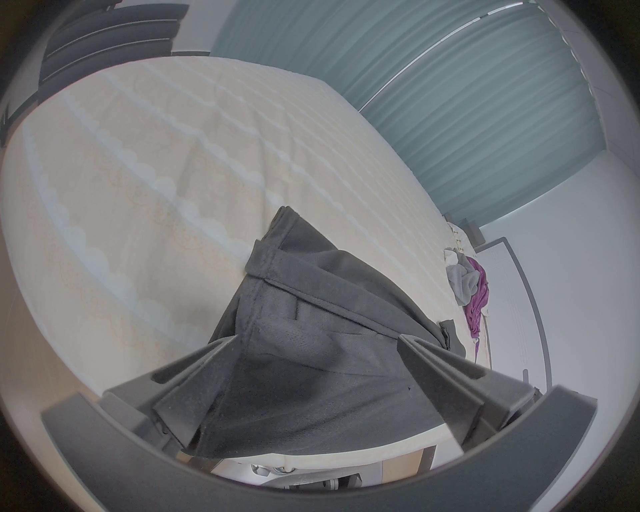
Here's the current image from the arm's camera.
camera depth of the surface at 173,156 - 12.0cm
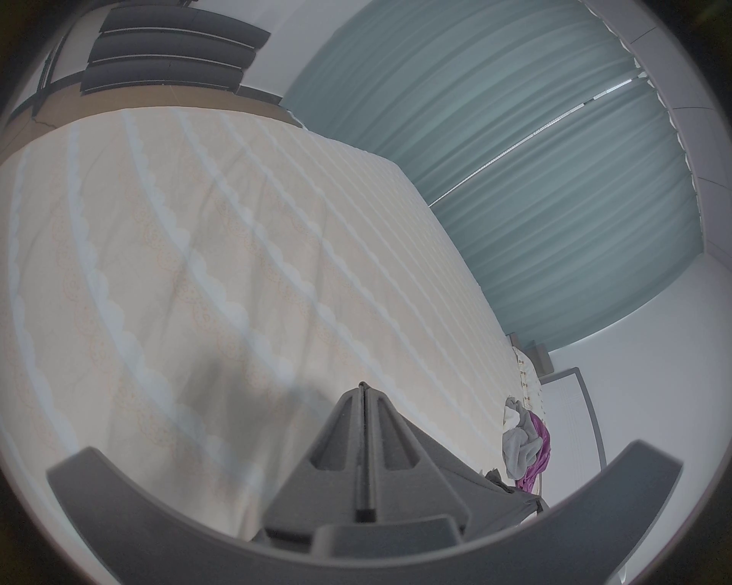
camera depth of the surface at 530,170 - 96.3cm
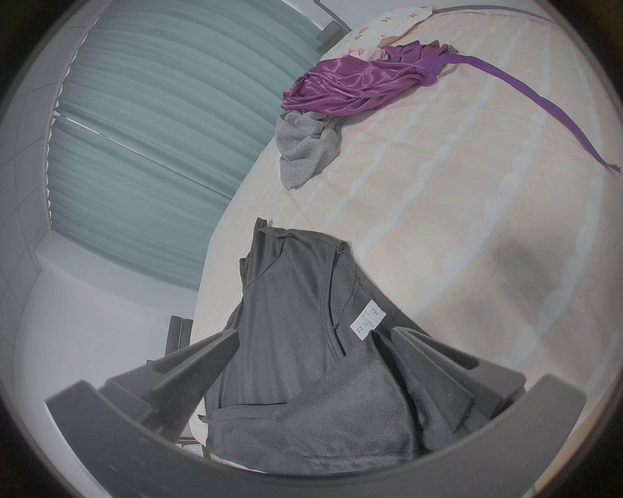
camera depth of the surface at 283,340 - 20.3cm
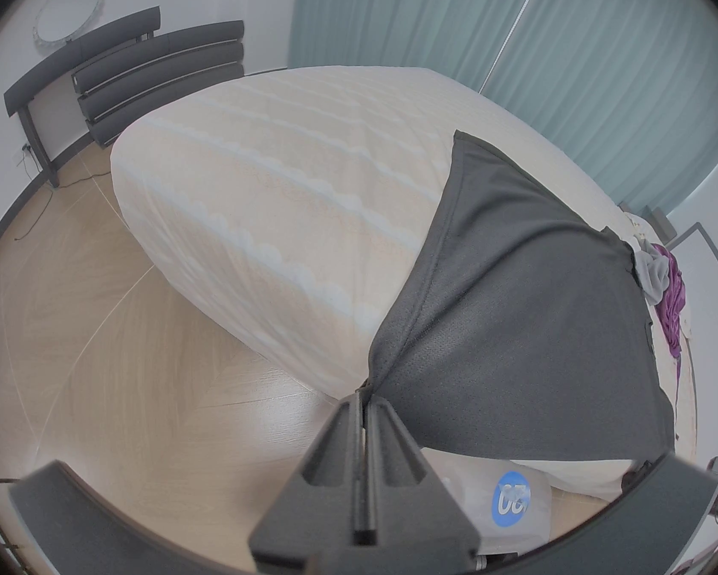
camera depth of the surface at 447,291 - 14.3cm
